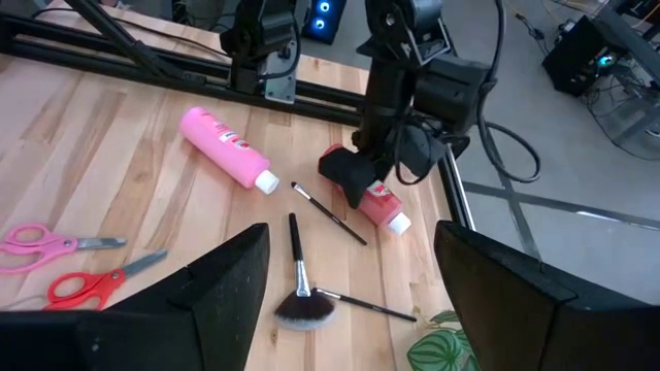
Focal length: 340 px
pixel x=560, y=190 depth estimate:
84.3 in.
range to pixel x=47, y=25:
20.6 in.
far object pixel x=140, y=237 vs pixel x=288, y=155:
Pixel x=288, y=155.
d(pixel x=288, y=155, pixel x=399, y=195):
7.6 in.
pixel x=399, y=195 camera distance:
21.7 in.
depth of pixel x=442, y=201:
22.4 in.
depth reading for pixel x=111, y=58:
21.1 in.
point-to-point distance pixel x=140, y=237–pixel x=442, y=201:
17.8 in.
